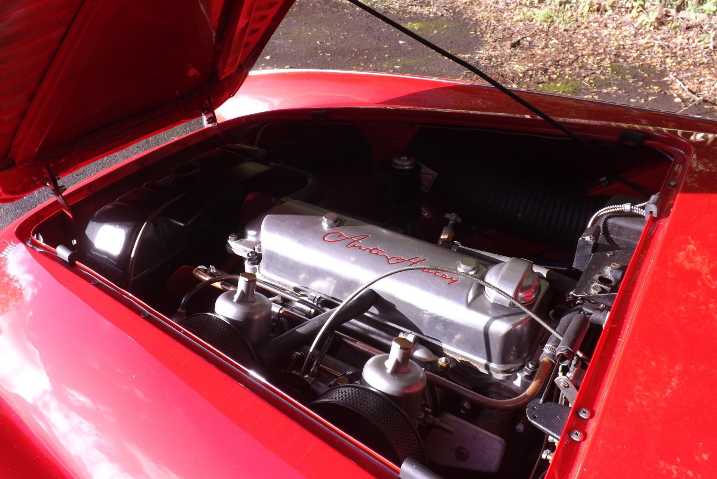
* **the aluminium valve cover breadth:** 0.120m
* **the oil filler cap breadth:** 0.070m
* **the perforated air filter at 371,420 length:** 0.136m
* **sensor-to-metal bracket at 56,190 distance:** 1.133m
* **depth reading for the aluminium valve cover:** 1.076m
